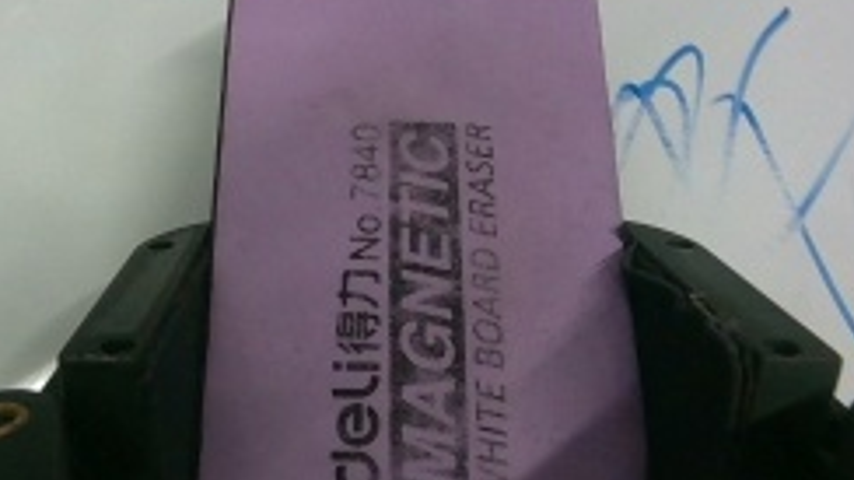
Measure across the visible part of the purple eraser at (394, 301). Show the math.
Actual size ≈ 4.5 cm
Opposite edges: (215, 301), (624, 301)
Size in pixels = 624 − 215 = 409 px
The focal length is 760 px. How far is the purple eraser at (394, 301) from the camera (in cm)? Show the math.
Depth = focal length × actual size / size in pixels = 760 × 4.5 / 409 = 8.4 cm
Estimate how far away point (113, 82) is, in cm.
13.3
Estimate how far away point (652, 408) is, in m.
0.079
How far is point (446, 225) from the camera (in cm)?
8.6
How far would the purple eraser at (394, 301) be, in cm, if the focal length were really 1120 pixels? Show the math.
Depth = focal length × actual size / size in pixels = 1120 × 4.5 / 409 = 12.3 cm
